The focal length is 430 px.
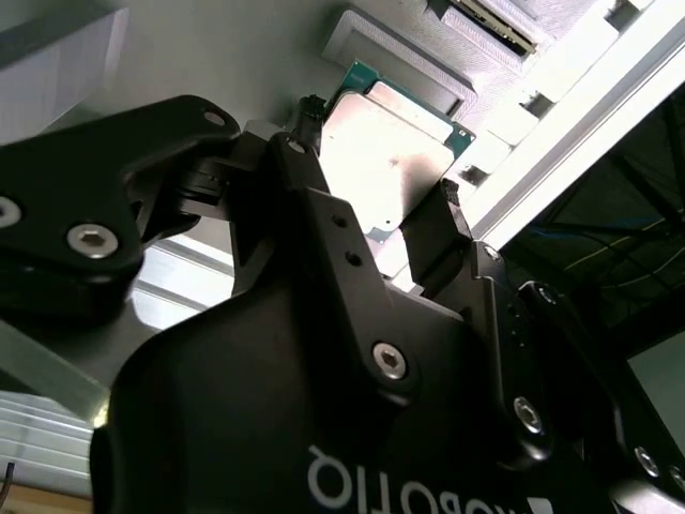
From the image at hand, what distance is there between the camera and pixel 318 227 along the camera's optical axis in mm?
87

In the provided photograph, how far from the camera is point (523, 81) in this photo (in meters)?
0.17

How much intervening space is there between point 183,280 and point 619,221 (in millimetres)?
1323

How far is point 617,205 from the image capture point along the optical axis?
3.856ft

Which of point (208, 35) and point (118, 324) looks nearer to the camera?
point (118, 324)

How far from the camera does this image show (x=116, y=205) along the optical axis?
2.80 inches

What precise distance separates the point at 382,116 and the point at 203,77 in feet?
0.26

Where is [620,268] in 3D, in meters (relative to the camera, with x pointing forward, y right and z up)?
(1.332, 0.888, -0.040)

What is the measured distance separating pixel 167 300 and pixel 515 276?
4.243 feet

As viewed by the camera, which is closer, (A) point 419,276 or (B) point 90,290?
(B) point 90,290

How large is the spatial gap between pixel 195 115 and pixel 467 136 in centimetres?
9.2

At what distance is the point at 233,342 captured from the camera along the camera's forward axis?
6.8 centimetres

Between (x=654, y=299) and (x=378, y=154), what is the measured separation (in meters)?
1.67

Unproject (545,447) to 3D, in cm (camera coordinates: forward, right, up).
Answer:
(7.4, 3.6, -3.4)

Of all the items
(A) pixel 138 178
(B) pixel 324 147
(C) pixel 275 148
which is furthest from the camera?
(B) pixel 324 147

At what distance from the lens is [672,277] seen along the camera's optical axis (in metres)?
1.36

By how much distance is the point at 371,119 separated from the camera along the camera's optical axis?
13.8 cm

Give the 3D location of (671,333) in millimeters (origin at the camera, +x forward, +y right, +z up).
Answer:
(1033, 817, -192)

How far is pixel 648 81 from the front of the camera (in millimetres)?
168

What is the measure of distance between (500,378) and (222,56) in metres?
0.15

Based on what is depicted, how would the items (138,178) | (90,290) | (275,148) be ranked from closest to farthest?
(90,290) < (138,178) < (275,148)

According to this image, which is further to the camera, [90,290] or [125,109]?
[125,109]

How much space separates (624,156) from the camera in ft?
3.49
